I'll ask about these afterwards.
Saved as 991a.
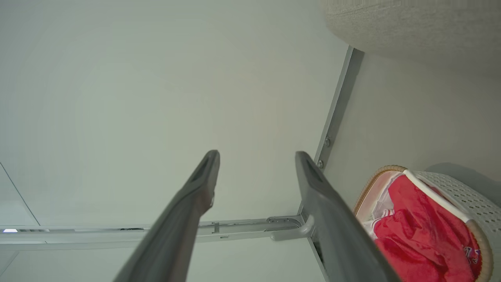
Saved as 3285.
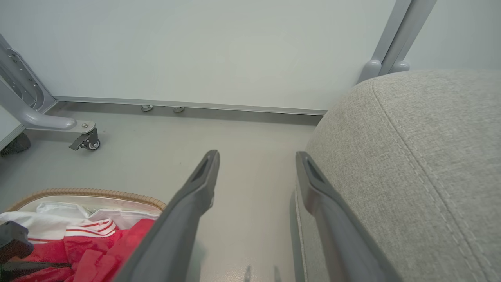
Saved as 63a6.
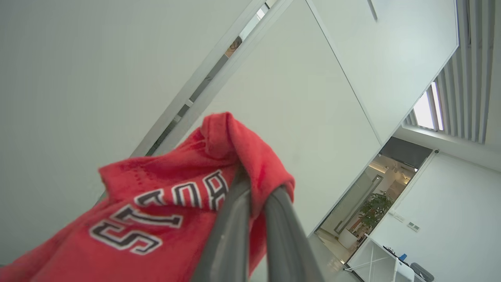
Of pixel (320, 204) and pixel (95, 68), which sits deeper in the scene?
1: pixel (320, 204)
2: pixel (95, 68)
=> 1
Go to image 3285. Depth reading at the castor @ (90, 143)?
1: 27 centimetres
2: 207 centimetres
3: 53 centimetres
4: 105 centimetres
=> 3
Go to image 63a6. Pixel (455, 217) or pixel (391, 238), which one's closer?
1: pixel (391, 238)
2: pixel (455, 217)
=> 2
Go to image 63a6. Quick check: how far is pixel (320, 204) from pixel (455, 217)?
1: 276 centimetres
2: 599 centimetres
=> 1
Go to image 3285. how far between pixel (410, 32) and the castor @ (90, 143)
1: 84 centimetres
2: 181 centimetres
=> 1
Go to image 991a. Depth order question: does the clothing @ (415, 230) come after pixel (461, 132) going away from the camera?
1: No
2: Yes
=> 1
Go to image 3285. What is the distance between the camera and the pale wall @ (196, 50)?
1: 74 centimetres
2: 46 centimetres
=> 2
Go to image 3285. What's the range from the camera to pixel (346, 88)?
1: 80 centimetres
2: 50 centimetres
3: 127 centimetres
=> 2
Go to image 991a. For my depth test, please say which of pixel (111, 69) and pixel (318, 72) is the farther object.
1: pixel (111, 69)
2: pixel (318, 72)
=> 2
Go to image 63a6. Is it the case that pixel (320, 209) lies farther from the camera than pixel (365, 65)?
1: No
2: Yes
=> 2
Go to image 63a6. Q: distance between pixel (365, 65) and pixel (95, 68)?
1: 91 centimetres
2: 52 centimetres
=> 1
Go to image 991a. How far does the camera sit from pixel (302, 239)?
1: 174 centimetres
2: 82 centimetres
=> 2
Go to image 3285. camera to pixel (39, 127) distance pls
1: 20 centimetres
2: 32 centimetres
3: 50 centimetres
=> 3
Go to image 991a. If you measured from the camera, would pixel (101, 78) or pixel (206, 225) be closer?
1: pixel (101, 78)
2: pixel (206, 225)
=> 1
